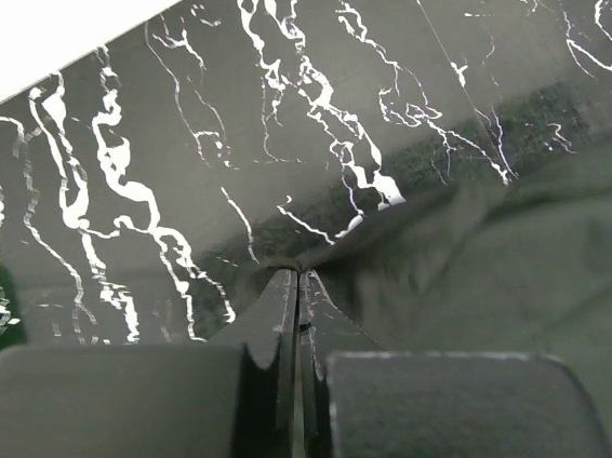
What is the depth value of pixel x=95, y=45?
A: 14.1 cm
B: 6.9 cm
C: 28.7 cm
C
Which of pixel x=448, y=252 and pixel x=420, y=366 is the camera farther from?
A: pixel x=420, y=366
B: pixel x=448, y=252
B
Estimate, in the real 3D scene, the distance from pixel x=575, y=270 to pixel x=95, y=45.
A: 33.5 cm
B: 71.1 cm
A
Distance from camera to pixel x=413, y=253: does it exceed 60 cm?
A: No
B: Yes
A
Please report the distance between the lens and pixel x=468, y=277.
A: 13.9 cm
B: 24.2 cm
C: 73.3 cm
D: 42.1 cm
B
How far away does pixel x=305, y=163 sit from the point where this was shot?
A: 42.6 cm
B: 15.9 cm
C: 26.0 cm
C
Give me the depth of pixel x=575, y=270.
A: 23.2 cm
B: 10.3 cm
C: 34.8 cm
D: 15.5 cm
A
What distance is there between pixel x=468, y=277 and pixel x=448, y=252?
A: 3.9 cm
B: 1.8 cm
B
